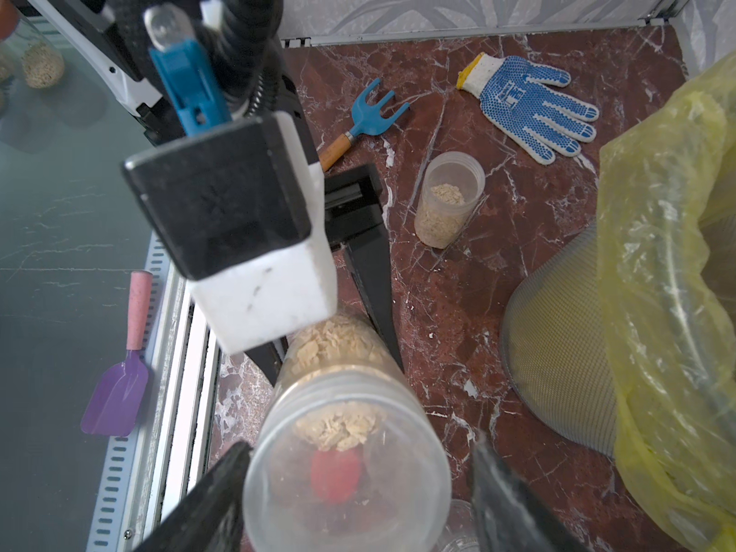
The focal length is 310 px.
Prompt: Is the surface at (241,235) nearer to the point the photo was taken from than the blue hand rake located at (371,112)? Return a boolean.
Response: True

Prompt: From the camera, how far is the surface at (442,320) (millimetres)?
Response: 426 mm

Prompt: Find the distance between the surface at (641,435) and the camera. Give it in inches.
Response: 7 in

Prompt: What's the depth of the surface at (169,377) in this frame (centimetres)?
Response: 42 cm

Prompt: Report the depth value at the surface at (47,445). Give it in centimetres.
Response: 40 cm

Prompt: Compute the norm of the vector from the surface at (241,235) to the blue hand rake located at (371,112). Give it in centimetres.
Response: 49 cm

